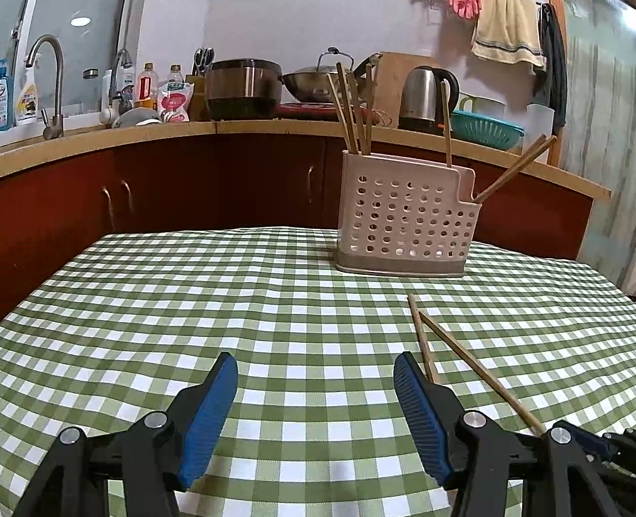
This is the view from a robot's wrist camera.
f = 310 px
Comparing the surface at (142, 90) with the surface at (147, 374), the object at greater depth is the surface at (142, 90).
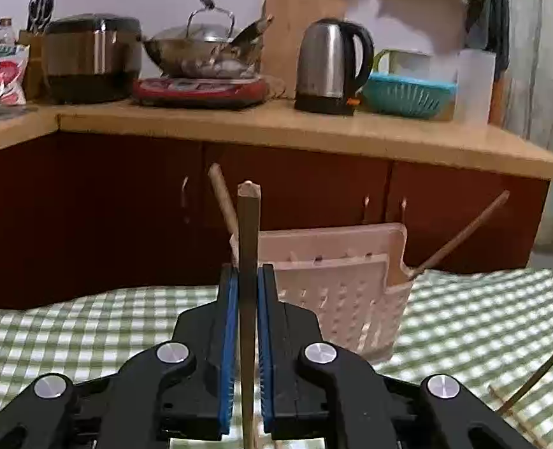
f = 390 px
Comparing the surface at (274, 64) with the surface at (375, 356), the object at greater depth is the surface at (274, 64).
